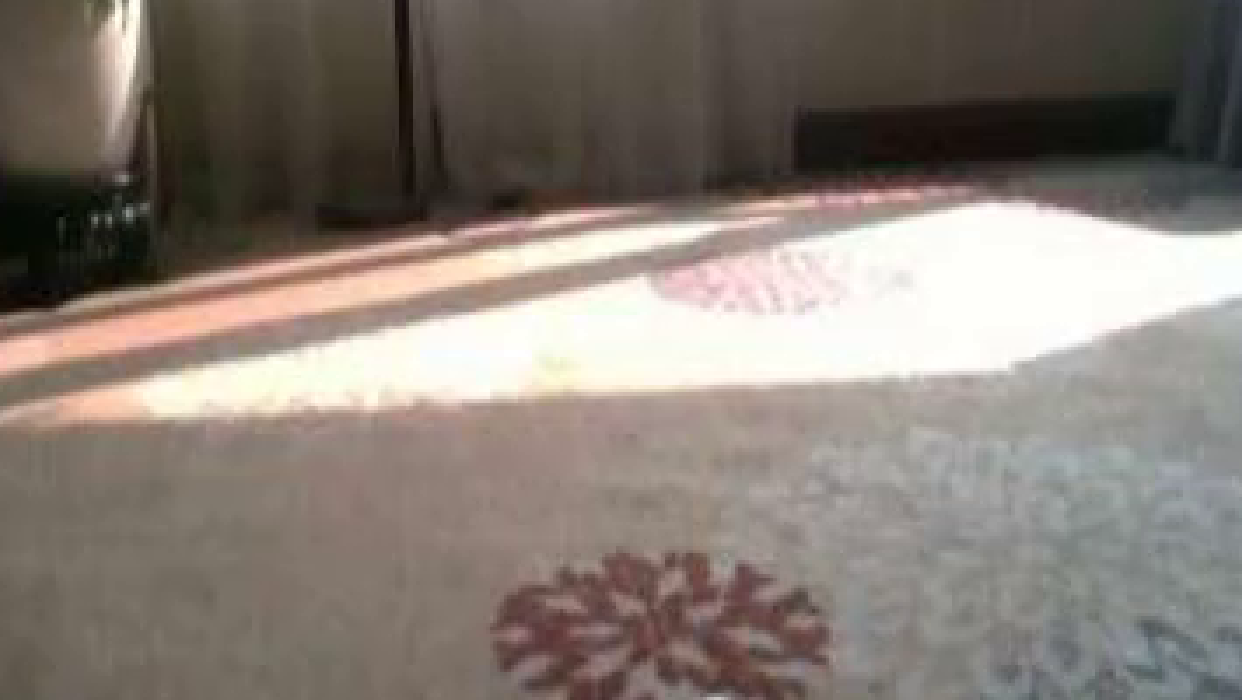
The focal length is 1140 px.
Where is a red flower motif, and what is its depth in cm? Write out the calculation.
Position in the image: (641, 635)
Opposite edges: (494, 645), (826, 629)
Size in the image = sqrt((826 - 494)^2 + (645 - 629)^2) = 332 px
Physical size ≈ 20.3 cm
Depth = focal length * physical size / size in the image = 1140 * 20.3 / 332 = 69.7 cm
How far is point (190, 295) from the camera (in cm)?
164.6
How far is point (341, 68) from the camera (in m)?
2.274
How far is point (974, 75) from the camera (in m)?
2.315
